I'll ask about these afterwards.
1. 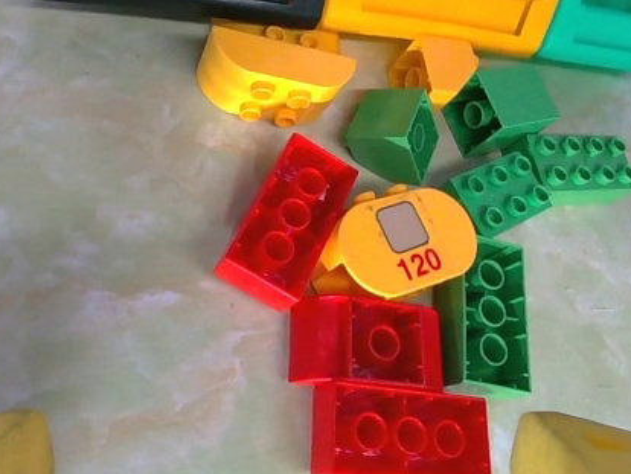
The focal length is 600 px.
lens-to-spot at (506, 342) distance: 10in
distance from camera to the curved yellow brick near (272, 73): 9in
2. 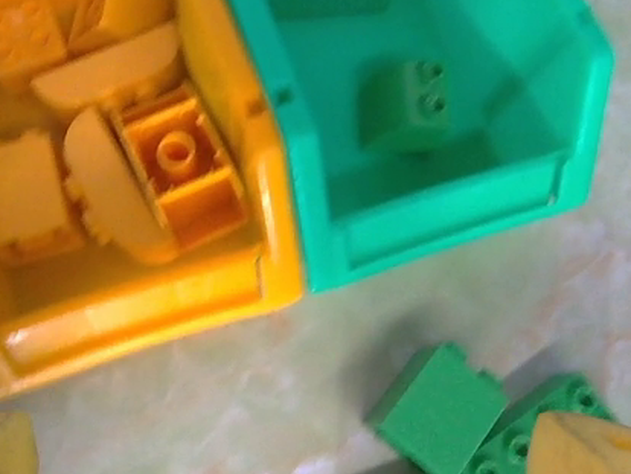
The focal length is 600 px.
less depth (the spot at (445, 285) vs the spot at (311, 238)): the spot at (311, 238)
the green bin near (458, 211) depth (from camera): 9in
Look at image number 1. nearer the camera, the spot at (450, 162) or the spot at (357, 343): the spot at (357, 343)
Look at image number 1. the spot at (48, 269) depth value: 8in
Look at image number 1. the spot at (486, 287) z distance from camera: 10in
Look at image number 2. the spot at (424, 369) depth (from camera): 9in
